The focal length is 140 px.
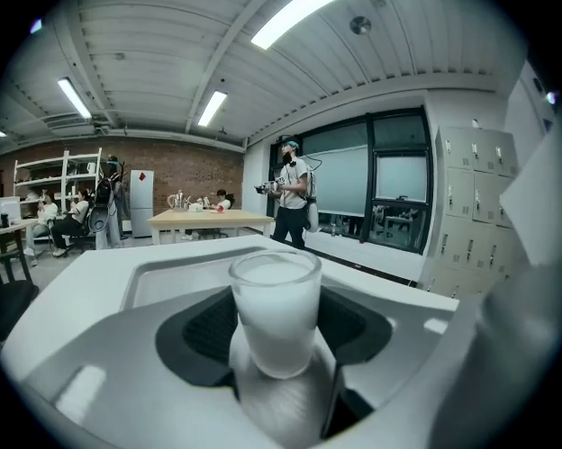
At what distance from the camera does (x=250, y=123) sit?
247.0cm

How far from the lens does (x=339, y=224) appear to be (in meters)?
2.074

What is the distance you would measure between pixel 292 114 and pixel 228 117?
127.1 cm

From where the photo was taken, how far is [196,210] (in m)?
1.177

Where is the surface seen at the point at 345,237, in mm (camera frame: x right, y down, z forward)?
(977, 207, 1950)

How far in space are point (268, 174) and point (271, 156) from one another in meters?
0.460

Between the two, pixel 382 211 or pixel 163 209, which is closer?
pixel 382 211

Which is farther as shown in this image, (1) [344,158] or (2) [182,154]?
(2) [182,154]

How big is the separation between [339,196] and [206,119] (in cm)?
256.6

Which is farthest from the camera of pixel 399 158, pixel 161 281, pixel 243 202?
pixel 243 202

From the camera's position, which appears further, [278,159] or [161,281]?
[278,159]

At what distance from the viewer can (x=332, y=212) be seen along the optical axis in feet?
7.025

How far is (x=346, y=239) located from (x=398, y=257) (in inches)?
29.18

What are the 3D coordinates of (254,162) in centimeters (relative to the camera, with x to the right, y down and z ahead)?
(-66.2, -156.0, 318.0)

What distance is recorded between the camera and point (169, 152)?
233.8cm

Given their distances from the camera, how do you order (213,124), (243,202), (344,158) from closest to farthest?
(344,158) → (213,124) → (243,202)

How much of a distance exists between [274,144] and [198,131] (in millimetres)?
1875

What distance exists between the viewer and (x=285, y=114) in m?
2.143

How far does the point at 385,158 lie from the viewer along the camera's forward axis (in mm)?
1478

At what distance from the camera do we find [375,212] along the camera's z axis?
1672 millimetres

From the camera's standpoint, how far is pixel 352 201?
74.49 inches

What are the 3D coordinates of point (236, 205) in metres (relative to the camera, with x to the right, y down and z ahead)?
(-1.265, -0.538, 3.718)

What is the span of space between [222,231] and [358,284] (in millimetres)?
3123
